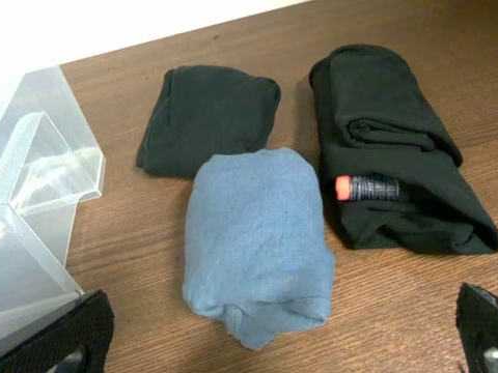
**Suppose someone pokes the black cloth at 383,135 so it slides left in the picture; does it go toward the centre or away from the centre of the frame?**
toward the centre

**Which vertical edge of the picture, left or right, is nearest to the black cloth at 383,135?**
right

